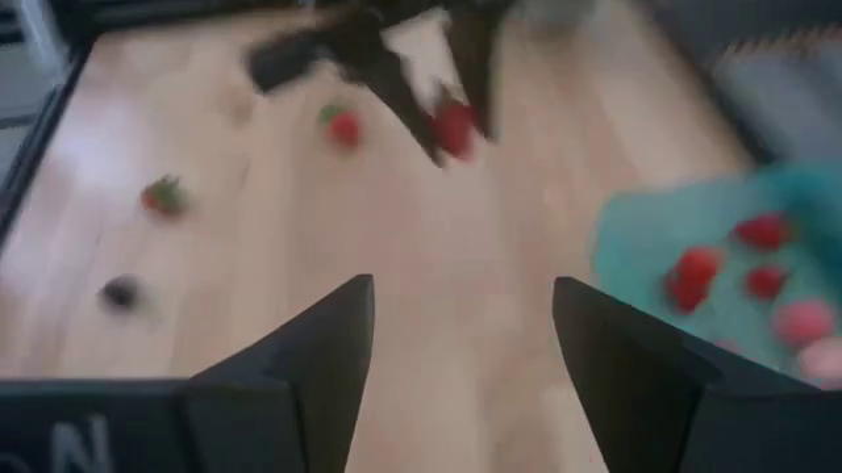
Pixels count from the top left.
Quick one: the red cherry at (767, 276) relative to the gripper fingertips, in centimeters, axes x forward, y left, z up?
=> (21.3, -25.4, -1.4)
